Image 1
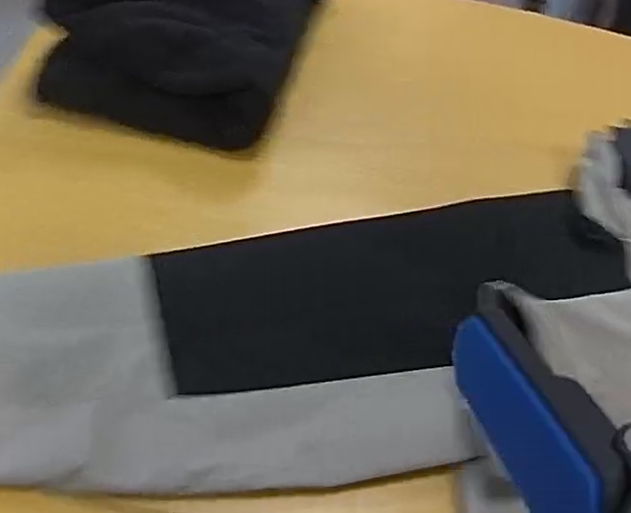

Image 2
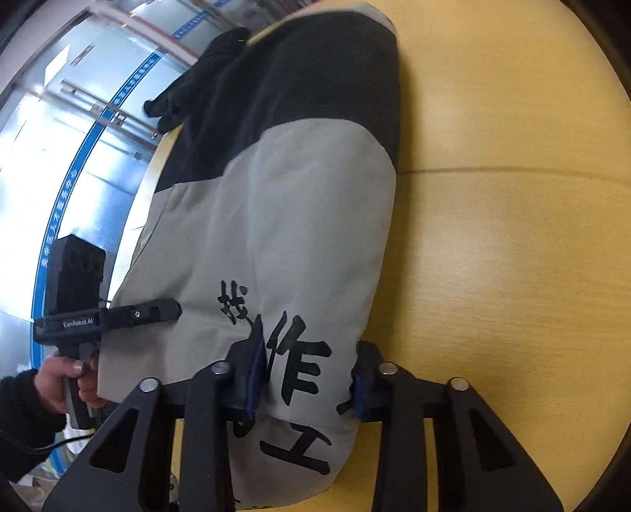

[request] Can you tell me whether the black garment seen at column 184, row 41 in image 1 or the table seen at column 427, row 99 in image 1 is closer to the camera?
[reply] the black garment
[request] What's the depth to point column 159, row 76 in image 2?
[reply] 1471 millimetres
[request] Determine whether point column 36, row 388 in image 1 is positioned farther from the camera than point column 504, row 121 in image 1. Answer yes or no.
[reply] no
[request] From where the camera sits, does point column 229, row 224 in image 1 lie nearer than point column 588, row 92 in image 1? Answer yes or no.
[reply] yes
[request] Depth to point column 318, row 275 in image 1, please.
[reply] 476 millimetres
